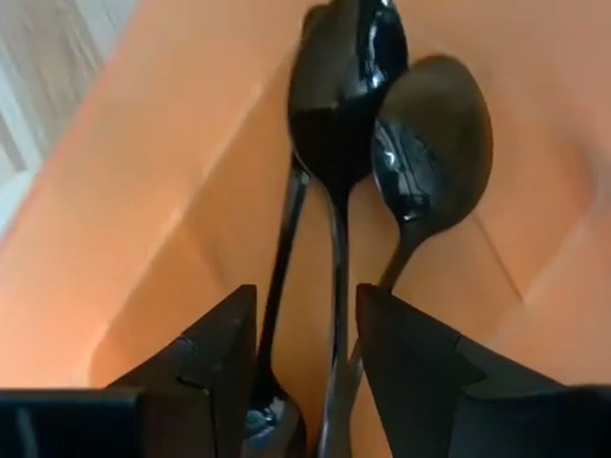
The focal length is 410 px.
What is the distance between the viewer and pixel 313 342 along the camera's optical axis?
0.454 feet

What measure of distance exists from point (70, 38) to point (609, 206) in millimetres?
188

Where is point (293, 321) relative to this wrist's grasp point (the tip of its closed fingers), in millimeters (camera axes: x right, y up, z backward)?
(-5, -11, -28)

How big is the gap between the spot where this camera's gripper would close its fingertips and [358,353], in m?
0.038

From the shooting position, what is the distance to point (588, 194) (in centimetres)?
13.5

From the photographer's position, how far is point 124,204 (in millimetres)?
142

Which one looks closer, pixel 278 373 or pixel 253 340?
pixel 253 340

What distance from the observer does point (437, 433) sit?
0.221ft

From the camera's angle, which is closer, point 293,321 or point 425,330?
point 425,330

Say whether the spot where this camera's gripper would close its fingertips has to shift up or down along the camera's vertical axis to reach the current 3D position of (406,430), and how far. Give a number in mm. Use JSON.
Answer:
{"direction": "down", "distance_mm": 18}

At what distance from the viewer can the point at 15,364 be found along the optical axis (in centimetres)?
14.6

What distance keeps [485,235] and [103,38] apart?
0.146m

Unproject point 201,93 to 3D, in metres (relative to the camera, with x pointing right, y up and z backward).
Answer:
(-0.036, 0.046, -0.139)

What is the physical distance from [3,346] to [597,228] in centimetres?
21.0

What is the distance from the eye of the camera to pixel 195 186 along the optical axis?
0.140m

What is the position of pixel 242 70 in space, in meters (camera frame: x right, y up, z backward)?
(-0.021, 0.053, -0.138)

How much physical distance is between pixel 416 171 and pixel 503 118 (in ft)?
0.137

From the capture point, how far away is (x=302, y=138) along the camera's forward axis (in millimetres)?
127

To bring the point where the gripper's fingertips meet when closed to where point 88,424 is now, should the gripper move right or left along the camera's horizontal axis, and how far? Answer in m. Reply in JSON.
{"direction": "left", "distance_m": 0.020}

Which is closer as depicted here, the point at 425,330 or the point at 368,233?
the point at 425,330

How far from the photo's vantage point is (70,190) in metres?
0.142

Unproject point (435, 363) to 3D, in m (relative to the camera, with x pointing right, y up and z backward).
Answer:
(0.021, -0.022, -0.067)

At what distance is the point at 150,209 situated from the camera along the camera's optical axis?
0.464ft

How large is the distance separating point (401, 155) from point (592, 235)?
0.229ft

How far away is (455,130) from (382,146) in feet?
0.068
